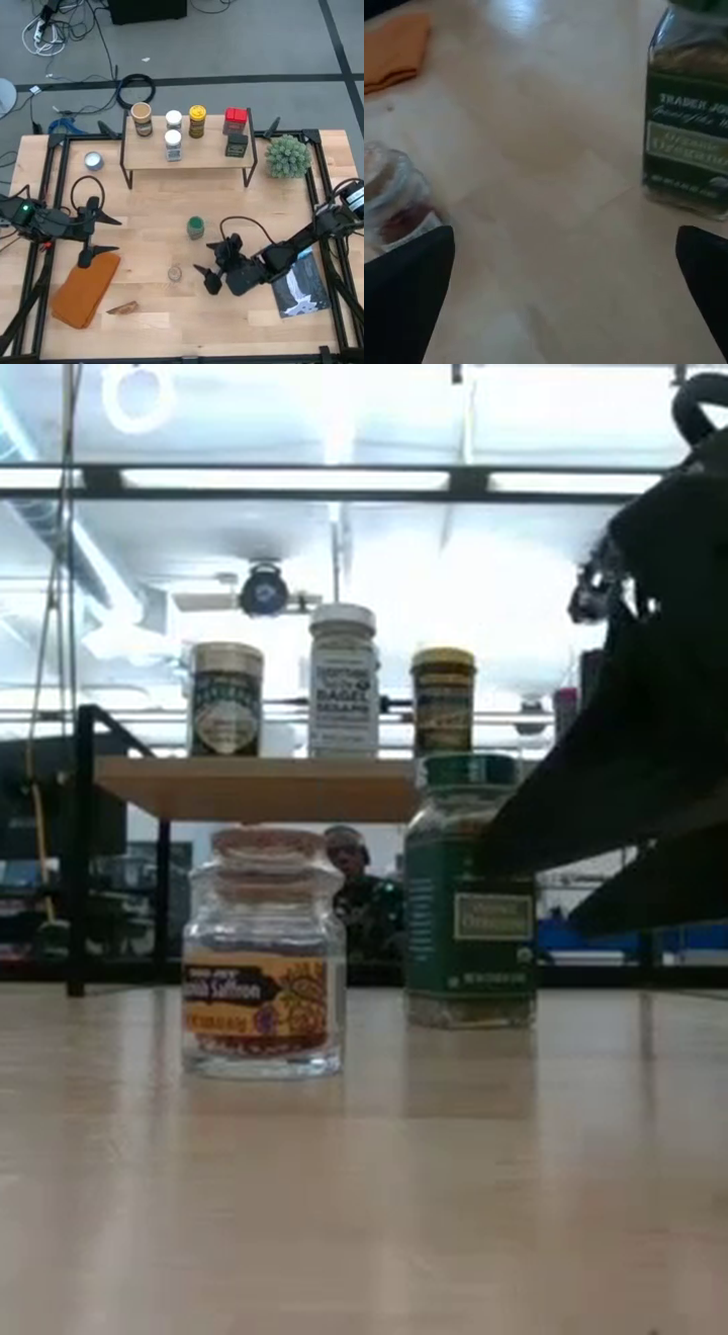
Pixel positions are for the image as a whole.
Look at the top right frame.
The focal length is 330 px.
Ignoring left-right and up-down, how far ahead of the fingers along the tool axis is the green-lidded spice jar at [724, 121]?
about 1.6 centimetres
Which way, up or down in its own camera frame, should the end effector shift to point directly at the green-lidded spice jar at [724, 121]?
up
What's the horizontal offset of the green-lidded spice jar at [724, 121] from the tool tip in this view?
right: 5.4 centimetres
